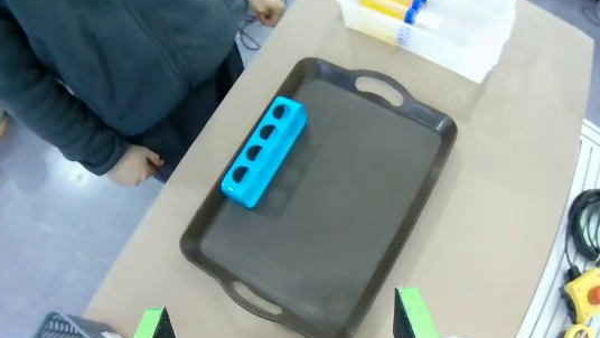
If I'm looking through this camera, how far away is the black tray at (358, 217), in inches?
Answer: 22.7 in
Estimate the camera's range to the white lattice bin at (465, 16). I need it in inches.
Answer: 25.5 in
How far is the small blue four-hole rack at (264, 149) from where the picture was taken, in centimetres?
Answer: 58.4 cm
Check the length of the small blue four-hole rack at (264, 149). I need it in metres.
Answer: 0.177 m
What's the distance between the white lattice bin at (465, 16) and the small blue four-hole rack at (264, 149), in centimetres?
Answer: 48.4 cm
